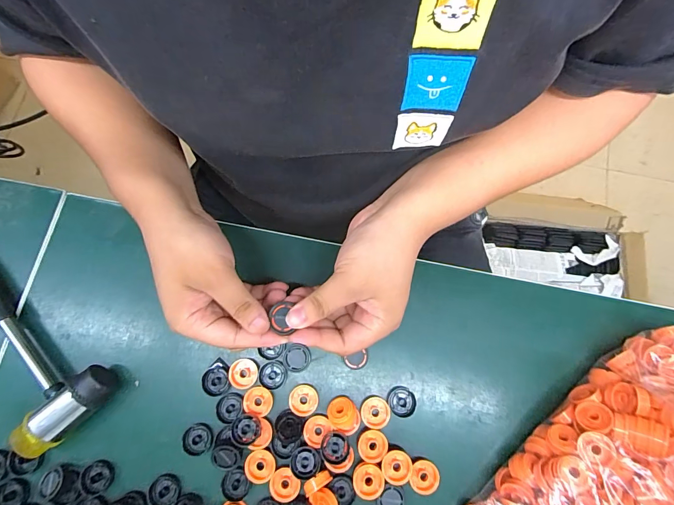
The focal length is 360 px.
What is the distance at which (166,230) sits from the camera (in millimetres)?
258

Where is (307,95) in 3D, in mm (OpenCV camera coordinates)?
(-18, -99, 227)

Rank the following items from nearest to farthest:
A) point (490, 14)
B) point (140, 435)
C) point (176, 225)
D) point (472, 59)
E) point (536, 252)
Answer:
point (490, 14), point (472, 59), point (176, 225), point (140, 435), point (536, 252)

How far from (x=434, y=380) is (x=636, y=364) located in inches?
6.78

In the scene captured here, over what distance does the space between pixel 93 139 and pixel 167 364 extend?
206 millimetres

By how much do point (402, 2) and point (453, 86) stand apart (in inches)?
2.28

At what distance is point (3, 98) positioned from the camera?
1.112 meters

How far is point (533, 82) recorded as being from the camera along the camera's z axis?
0.224m

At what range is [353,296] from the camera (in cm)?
26.4

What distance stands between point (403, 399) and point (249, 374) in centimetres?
14.4

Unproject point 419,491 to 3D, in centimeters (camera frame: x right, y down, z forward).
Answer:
(7.1, 20.6, 30.9)

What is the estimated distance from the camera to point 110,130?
0.951ft

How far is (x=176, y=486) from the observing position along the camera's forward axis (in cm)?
31.2

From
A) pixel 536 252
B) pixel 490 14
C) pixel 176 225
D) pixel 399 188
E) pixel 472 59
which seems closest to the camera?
pixel 490 14

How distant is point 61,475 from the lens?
0.302 meters

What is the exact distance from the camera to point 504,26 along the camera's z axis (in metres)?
0.181

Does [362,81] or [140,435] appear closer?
[362,81]

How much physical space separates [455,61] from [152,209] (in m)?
0.223

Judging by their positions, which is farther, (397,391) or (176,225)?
(397,391)

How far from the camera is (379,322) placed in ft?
0.892

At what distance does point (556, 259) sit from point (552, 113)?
0.820 meters

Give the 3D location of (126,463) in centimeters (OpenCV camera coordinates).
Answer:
(-18.8, 18.8, 32.0)

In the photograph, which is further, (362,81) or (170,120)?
(170,120)
